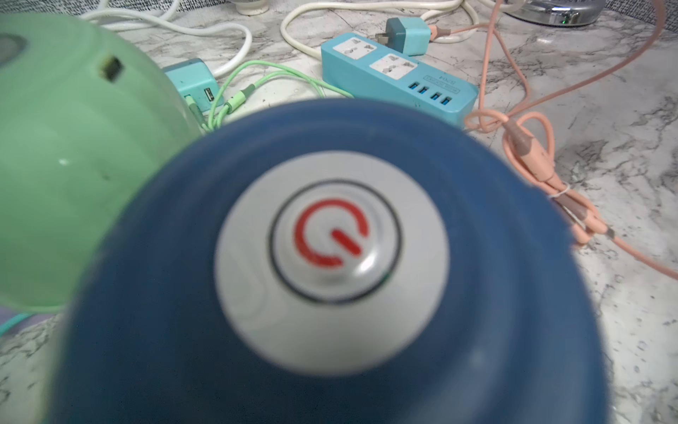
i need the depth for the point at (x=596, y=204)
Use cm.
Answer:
17.0
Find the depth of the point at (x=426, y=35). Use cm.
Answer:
26.0
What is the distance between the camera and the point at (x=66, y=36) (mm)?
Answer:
70
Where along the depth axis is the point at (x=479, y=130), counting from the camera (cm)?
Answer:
20.8
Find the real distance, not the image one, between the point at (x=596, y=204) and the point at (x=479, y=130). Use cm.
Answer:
9.7
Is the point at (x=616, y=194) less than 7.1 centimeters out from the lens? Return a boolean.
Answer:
False
